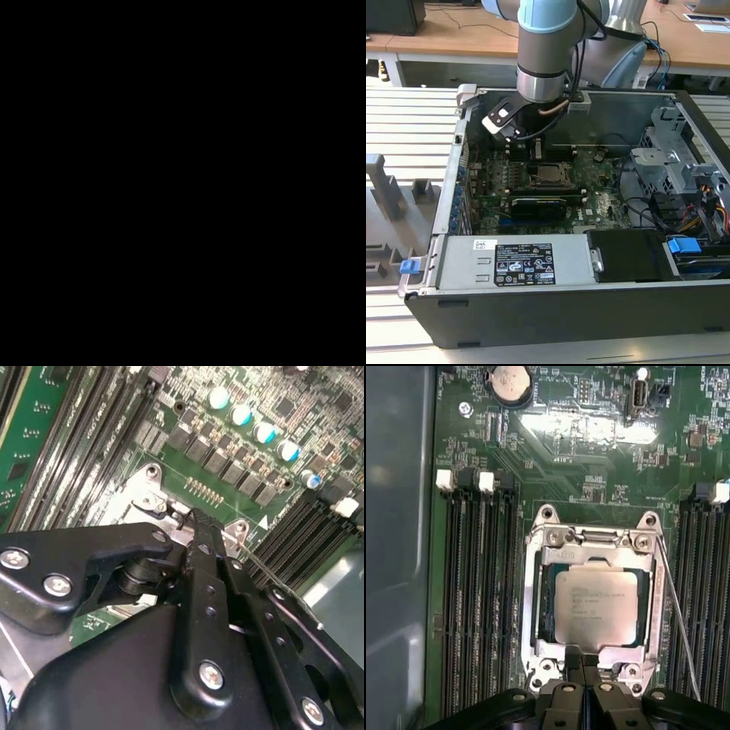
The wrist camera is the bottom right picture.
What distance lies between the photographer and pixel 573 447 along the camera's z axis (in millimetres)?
161

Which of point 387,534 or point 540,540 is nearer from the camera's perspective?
point 387,534

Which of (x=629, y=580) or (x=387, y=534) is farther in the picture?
(x=629, y=580)

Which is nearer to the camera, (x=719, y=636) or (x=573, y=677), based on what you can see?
(x=573, y=677)

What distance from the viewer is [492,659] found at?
0.544ft

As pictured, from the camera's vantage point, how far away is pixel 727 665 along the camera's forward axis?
15.8 cm

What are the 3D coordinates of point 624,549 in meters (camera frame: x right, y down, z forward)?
(0.040, 0.001, 0.155)

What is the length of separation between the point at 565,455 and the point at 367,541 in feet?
0.330

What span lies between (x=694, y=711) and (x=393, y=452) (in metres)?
0.153

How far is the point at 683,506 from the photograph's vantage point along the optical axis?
156 millimetres

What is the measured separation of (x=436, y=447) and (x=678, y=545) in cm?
14.0

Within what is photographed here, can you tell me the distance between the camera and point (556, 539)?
0.156m

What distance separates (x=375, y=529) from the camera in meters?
0.123

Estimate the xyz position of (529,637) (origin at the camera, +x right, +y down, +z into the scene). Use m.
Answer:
(-0.010, 0.049, 0.164)

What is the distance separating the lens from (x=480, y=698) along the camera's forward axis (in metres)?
0.168

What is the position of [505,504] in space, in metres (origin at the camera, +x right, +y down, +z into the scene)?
(-0.021, -0.022, 0.156)

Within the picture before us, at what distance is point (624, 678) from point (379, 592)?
128 mm

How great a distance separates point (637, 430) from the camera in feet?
0.521

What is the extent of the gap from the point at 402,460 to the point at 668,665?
0.170 meters

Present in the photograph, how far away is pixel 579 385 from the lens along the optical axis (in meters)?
0.159

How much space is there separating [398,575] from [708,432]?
0.568ft
